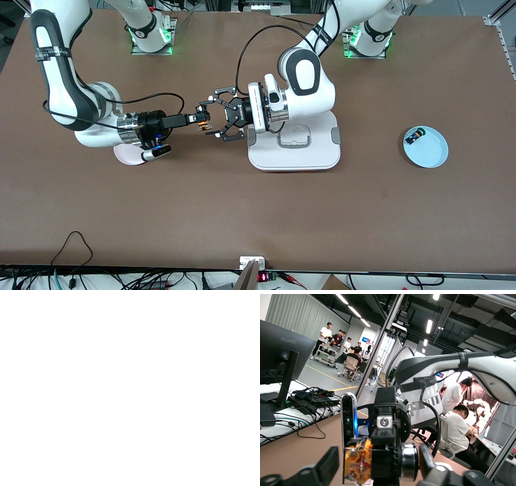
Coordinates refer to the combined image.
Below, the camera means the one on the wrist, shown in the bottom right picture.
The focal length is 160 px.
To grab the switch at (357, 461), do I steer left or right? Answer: left
